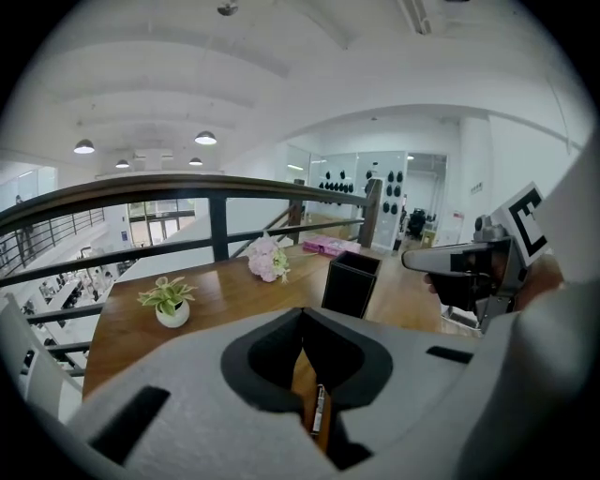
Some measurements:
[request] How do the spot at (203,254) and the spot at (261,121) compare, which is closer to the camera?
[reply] Comparing the spot at (203,254) and the spot at (261,121), the smaller distance from the camera belongs to the spot at (203,254).
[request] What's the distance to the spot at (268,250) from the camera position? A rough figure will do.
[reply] The distance from the camera to the spot at (268,250) is 0.4 m.
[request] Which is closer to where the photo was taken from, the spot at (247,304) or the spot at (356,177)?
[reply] Looking at the spot at (247,304) and the spot at (356,177), the camera sits closer to the spot at (247,304).
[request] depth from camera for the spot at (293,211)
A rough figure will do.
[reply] The depth at the spot at (293,211) is 2.6 m.
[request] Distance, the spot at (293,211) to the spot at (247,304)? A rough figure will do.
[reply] In the real scene, the spot at (293,211) and the spot at (247,304) are separated by 2.4 m, point to point.
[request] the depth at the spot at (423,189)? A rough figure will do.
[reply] The z-distance from the camera to the spot at (423,189) is 3.0 m.
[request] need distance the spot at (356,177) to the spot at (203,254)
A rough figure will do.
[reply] A straight line from the spot at (356,177) to the spot at (203,254) would be 4.0 m long.
